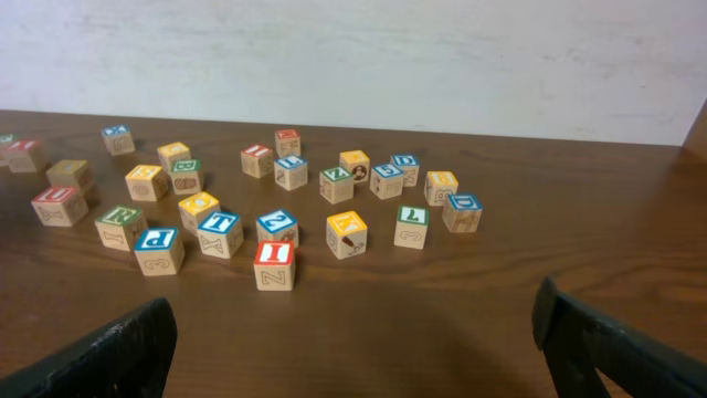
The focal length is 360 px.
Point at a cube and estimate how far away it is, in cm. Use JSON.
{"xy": [347, 230], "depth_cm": 32.9}
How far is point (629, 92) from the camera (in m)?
0.568
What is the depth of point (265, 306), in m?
0.290
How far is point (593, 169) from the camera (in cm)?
50.9
